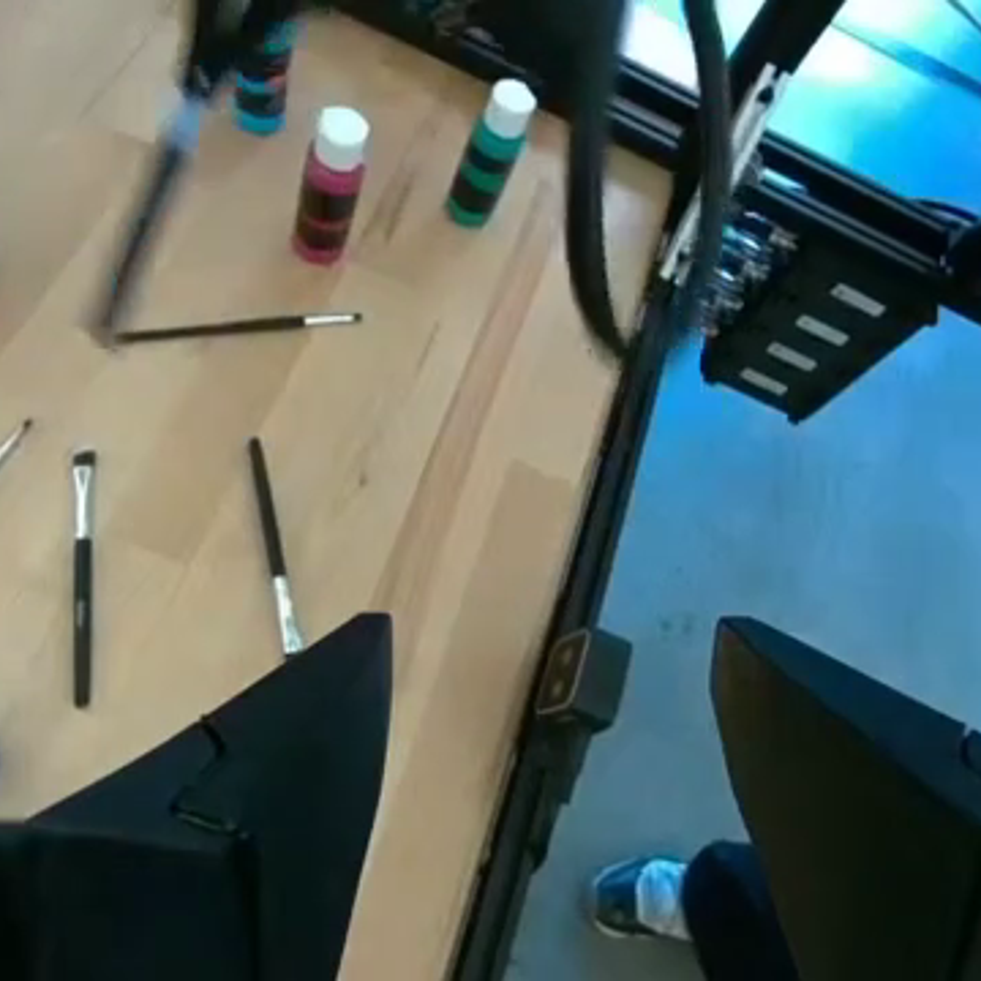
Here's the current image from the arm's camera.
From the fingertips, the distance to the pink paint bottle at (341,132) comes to 43.2 centimeters.
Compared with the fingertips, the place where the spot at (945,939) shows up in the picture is lower.
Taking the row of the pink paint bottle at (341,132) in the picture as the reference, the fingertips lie below it.
